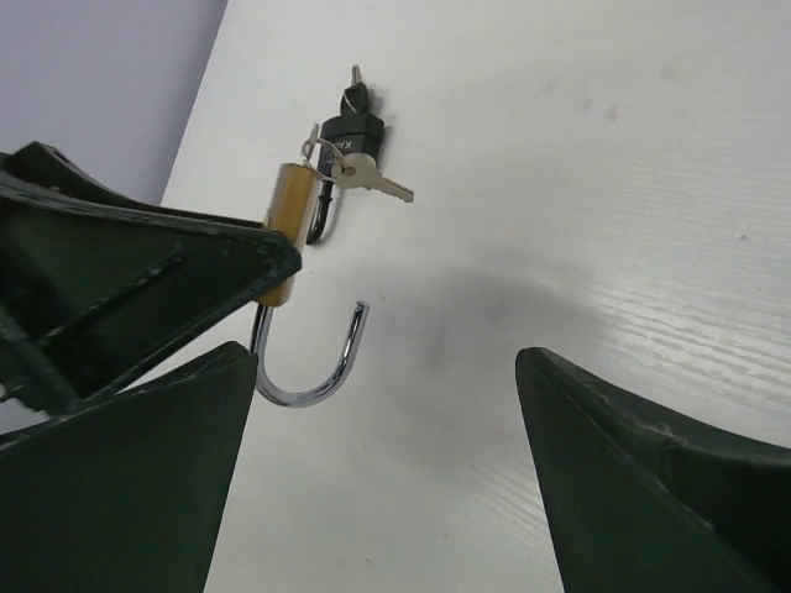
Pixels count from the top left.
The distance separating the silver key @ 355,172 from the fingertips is 3 in.
